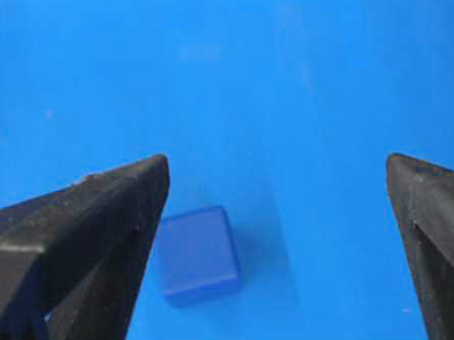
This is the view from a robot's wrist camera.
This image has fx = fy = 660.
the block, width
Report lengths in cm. It measures about 3.9 centimetres.
